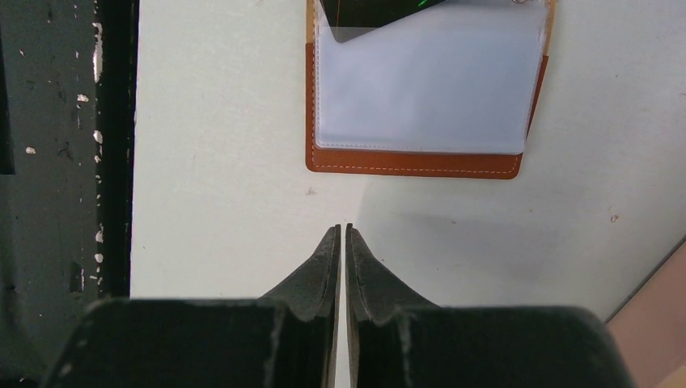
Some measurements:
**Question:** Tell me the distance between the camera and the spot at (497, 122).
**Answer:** About 15.3 cm

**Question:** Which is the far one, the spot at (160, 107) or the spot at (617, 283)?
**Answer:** The spot at (617, 283)

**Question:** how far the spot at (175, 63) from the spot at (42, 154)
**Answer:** About 8.0 cm

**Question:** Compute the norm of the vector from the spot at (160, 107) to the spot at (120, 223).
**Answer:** About 6.7 cm

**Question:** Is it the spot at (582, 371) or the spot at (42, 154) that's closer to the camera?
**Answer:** The spot at (582, 371)

